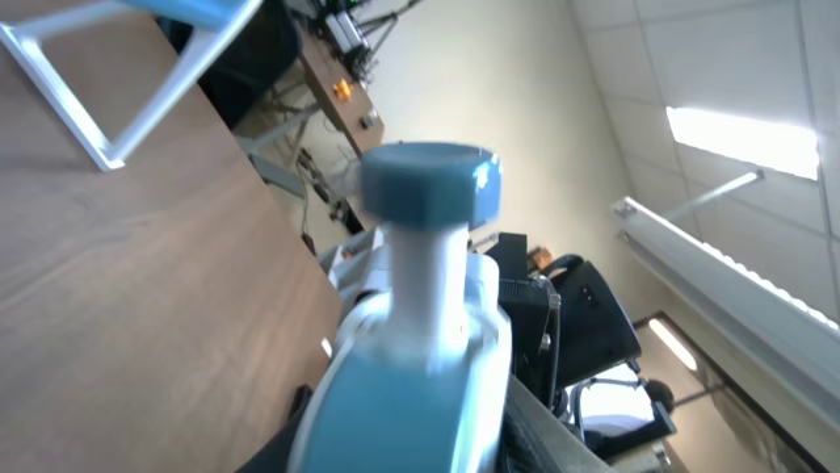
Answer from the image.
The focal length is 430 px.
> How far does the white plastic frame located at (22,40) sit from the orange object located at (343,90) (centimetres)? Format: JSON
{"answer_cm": 198.8}
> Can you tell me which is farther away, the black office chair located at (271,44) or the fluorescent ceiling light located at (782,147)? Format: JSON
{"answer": "fluorescent ceiling light"}
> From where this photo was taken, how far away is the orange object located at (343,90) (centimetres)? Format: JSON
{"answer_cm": 236.0}
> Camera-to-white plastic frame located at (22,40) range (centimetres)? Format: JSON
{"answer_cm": 46.6}
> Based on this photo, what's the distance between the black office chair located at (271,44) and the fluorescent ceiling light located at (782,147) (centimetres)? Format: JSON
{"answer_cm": 215.5}
